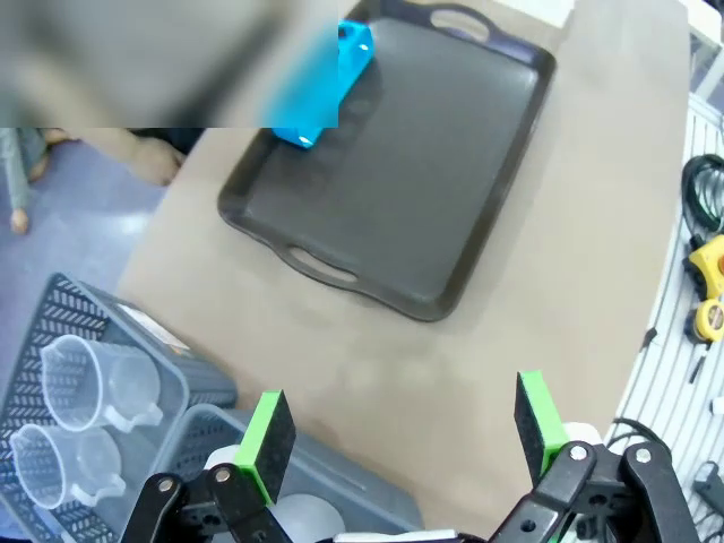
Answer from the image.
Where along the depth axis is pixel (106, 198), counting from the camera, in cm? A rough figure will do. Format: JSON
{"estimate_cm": 160}
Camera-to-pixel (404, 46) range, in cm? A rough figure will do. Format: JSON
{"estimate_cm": 49}
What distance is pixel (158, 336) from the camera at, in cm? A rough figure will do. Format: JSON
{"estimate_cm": 39}
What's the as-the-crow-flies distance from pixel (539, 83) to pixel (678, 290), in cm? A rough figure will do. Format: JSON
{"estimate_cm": 39}
